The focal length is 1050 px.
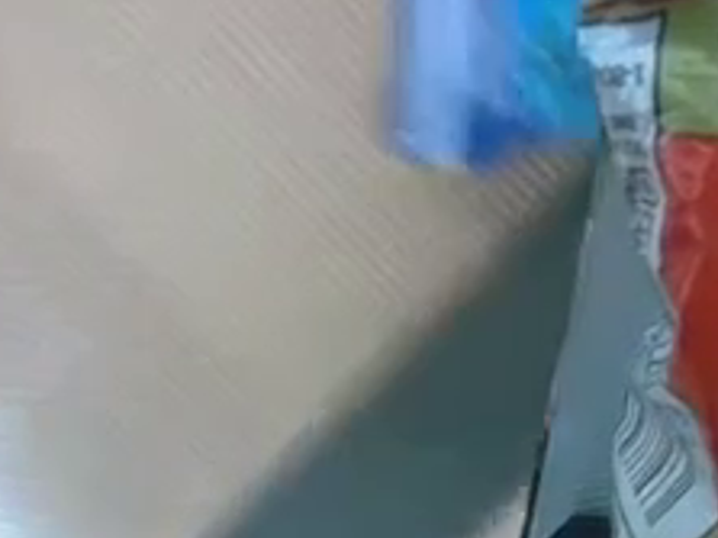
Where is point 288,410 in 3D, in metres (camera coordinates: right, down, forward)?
(-0.009, 0.020, 0.150)

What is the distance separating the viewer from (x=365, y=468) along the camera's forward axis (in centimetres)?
14.7

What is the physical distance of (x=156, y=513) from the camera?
160 millimetres

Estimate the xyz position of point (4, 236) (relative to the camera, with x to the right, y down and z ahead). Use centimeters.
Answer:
(-4.8, -0.4, 16.0)

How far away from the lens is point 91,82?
0.152 metres

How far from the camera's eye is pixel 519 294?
135mm

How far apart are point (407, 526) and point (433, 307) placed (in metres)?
0.032

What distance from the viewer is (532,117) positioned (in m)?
0.114

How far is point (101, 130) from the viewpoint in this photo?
0.153m

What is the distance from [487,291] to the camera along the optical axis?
13.6 centimetres

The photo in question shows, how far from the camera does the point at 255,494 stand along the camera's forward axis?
0.506 ft

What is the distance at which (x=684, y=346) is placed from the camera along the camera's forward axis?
0.066 meters

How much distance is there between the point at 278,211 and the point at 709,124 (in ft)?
0.286

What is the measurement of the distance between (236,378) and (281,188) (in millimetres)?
28

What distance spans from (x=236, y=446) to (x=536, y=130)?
67 mm

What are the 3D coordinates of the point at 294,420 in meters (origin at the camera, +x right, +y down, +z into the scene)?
(-0.008, 0.021, 0.150)

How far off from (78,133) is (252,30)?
0.029m

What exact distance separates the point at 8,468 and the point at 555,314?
0.285 ft
